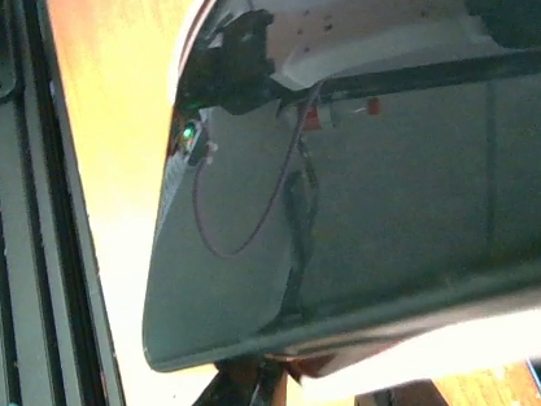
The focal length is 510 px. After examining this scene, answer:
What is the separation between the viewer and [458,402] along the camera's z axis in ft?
0.974

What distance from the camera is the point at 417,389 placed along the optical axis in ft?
0.216

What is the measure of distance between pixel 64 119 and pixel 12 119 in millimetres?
44

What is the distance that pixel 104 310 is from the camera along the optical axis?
14.39 inches

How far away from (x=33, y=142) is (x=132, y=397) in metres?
0.216

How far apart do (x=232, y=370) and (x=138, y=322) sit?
0.301 m

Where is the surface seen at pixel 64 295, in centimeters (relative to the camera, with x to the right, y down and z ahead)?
(-14.2, 6.3, 37.1)

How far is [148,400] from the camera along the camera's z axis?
0.338 meters

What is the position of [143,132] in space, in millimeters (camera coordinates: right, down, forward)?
(-98, -55, 404)

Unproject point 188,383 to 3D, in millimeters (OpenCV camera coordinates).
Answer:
(-50, 113, 336)

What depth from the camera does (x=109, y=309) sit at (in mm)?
363

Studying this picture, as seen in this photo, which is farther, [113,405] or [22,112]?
[22,112]

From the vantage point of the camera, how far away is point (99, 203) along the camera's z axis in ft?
1.287

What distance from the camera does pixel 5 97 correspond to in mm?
434

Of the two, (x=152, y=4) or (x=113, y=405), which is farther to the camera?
(x=152, y=4)

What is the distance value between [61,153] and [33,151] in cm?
2.2

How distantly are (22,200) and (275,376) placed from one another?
1.220 feet

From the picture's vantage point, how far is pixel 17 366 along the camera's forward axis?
0.362 metres

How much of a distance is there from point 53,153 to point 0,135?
5.2 centimetres

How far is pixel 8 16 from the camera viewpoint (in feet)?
1.521
